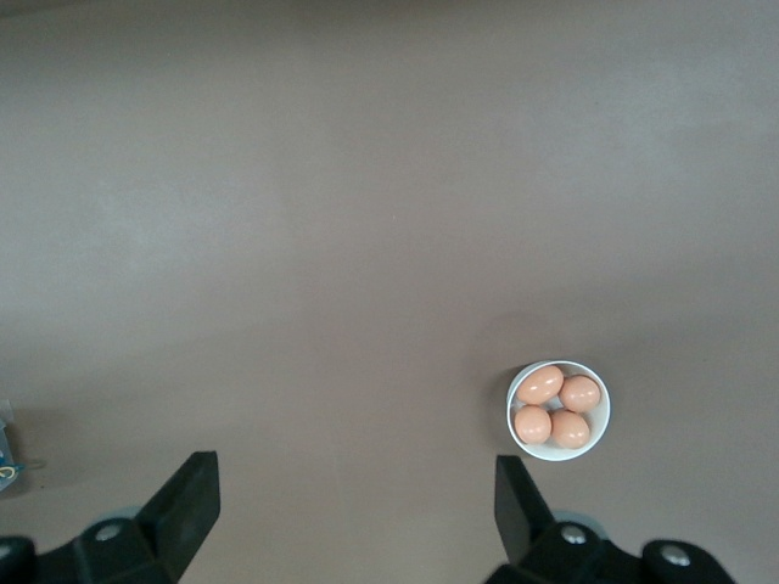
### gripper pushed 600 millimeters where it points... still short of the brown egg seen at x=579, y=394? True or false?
False

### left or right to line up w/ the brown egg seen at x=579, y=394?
The brown egg seen at x=579, y=394 is positioned to the gripper's right.

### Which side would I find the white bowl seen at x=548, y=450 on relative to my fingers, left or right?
To center on the white bowl, the arm must translate right.

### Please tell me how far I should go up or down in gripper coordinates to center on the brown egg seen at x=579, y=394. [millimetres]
The up/down offset of the brown egg seen at x=579, y=394 from the tool axis, in gripper coordinates, is 96 millimeters down.

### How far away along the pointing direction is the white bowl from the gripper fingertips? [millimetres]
The along-axis distance from the fingertips to the white bowl works out to 363 millimeters.

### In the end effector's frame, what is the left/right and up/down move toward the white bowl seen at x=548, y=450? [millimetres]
The sideways and vertical offset from the gripper's axis to the white bowl seen at x=548, y=450 is 196 millimeters to the right and 166 millimeters down.

